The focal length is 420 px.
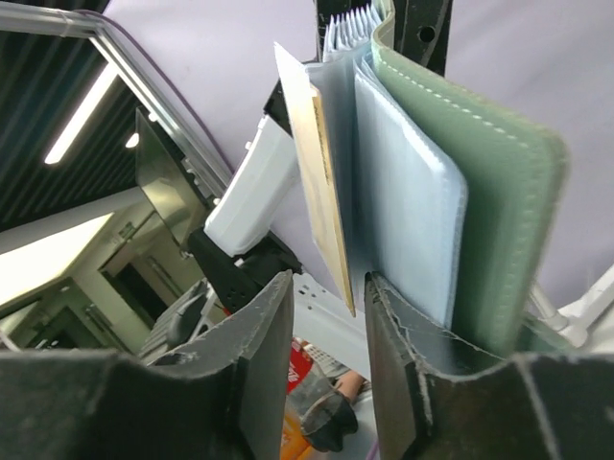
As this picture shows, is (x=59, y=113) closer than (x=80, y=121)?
Yes

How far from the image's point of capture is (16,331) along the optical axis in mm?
4607

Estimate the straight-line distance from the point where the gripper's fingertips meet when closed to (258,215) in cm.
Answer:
30.6

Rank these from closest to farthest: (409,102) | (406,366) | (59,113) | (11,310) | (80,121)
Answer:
(406,366)
(409,102)
(59,113)
(80,121)
(11,310)

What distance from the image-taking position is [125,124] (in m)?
3.864

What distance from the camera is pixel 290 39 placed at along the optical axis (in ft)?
2.267

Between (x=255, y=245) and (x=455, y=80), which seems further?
(x=455, y=80)

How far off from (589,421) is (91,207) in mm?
5048

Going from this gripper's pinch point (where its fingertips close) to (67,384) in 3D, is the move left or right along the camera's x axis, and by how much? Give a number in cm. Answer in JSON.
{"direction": "left", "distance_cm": 2.7}

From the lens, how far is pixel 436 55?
0.207m

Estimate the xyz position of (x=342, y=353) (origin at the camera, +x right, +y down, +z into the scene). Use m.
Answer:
(0.040, 0.140, 0.468)

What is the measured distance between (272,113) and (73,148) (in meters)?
3.794

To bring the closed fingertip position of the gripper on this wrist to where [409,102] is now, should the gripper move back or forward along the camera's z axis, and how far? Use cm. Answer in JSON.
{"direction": "back", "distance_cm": 4.1}

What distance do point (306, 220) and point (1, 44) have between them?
2.402 m

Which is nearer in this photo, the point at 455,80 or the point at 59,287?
the point at 455,80

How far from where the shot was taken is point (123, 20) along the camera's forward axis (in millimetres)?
809

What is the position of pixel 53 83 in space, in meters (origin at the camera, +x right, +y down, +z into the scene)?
(-1.639, -0.948, 2.777)

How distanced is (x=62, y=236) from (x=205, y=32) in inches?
175.42

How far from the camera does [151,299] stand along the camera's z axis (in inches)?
193.80

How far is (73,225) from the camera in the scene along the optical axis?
4.343 metres

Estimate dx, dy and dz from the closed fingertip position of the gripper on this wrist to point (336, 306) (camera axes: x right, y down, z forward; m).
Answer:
(0.027, 0.071, 0.331)

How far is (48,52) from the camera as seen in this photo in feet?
8.313

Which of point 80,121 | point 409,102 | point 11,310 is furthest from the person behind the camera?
point 11,310

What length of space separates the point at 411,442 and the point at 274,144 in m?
0.342

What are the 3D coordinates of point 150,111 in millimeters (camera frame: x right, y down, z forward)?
(-304, -231, 825)

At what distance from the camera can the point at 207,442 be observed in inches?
2.40

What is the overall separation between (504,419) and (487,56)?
66.4cm
